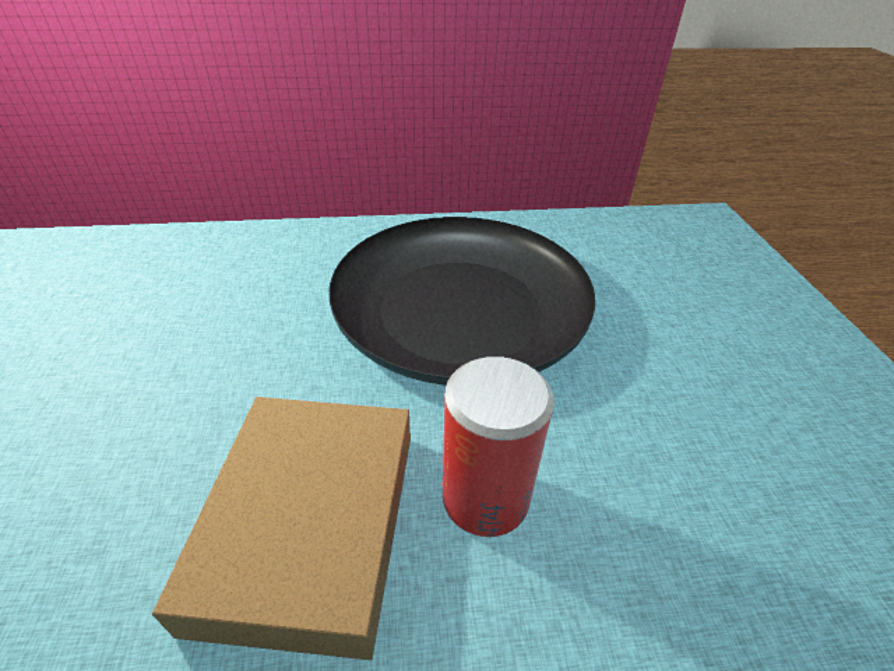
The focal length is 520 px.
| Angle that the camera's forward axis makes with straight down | 48 deg |
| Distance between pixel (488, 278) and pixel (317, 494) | 33 centimeters |
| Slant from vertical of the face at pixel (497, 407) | 90 deg |
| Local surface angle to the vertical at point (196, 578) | 90 deg |
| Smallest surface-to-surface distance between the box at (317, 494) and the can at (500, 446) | 3 centimeters |
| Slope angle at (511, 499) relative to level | 90 deg |
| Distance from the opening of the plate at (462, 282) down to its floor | 3 centimeters |
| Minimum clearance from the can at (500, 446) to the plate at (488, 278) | 6 centimeters |
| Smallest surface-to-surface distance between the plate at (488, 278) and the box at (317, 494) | 4 centimeters |
